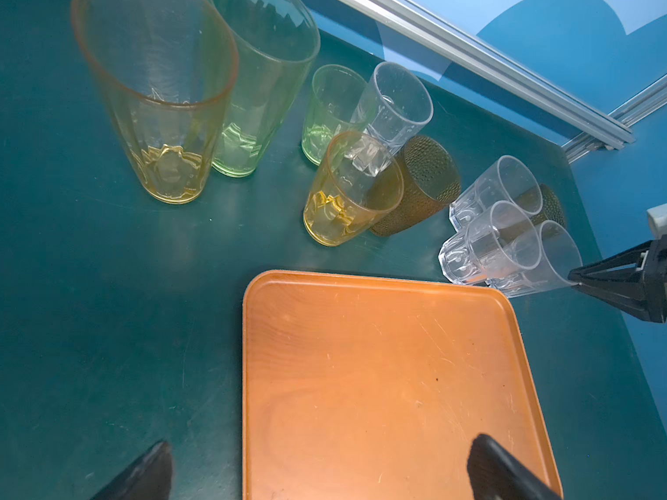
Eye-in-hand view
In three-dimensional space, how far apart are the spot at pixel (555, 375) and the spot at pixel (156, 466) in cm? 53.2
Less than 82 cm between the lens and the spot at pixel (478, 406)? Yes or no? Yes
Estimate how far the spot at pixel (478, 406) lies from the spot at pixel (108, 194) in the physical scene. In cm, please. 44.2
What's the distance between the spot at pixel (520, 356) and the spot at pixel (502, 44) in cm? 48.5
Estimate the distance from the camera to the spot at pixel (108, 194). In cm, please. 25.7
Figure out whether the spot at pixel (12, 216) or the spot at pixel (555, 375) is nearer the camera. spot at pixel (12, 216)
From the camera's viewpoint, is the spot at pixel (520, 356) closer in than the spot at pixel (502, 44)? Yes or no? Yes
